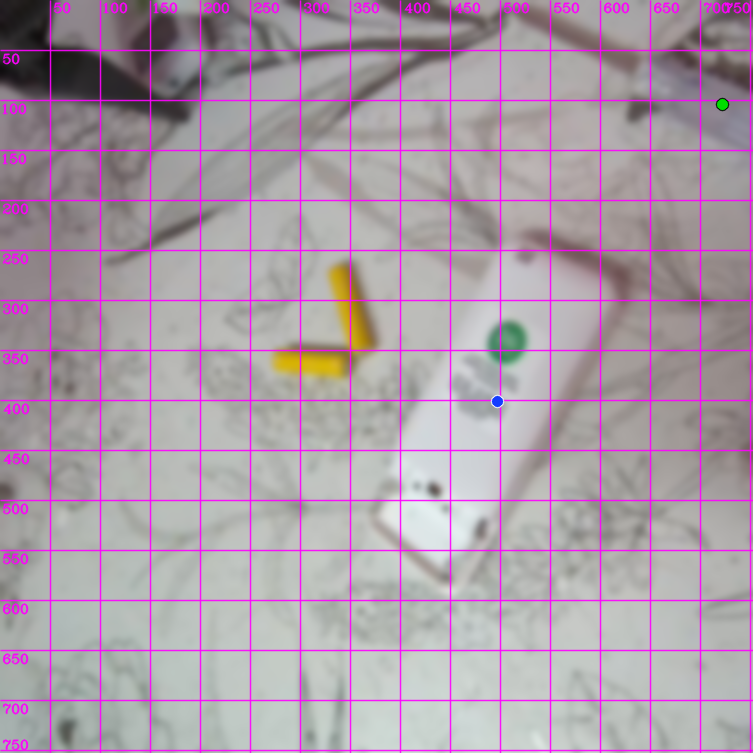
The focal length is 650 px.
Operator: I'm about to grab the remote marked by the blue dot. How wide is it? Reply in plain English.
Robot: 5.2 centimetres or so.
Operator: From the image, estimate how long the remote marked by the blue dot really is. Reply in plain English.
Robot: It's 13.0 centimetres long.
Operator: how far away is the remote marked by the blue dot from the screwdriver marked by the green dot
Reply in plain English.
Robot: Close to 12.5 centimetres.
